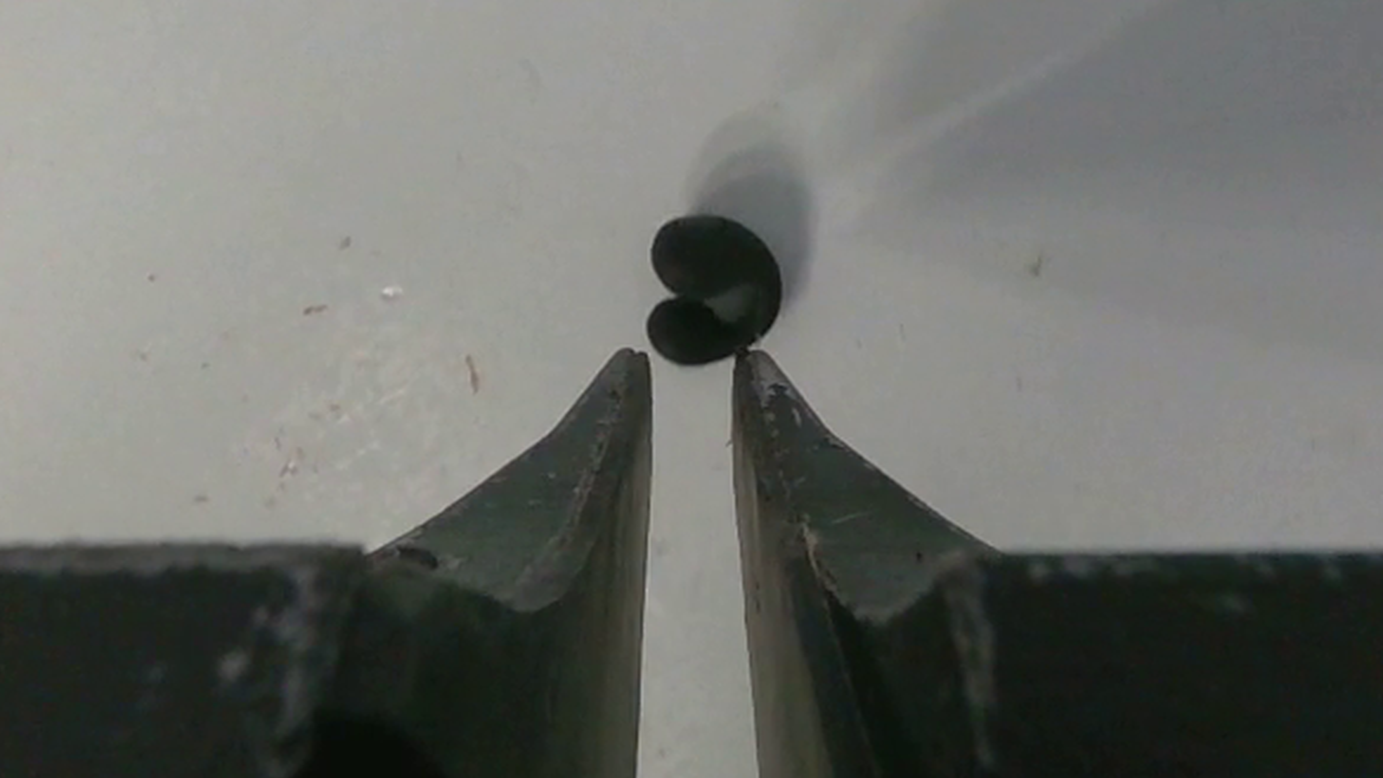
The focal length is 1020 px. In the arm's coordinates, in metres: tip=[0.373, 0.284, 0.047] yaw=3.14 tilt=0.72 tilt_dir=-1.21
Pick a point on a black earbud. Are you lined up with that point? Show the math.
Black earbud: at (715, 287)
Going straight down, the gripper lands at: (734, 323)
Offset right in the picture ≈ -0.003 m
Offset up in the picture ≈ 0.006 m
Picture right, in the arm's axes = (cos(yaw), sin(yaw)) = (cos(3.14), sin(3.14)) = (-1.000, 0.002)
Picture up, in the arm's axes = (-sin(yaw), cos(yaw)) = (-0.002, -1.000)
Move = offset right × picture right + offset up × picture up = -0.003 × (-1.000, 0.002) + 0.006 × (-0.002, -1.000) = (0.003, -0.006) m
Goal = tip + move = (0.373, 0.284) + (0.003, -0.006) = (0.376, 0.278) m
Length of the move = √(0.003² + (-0.006)²) = 0.007 m
Lined up (within 0.02 m)? 0.007 < 0.02, so yes
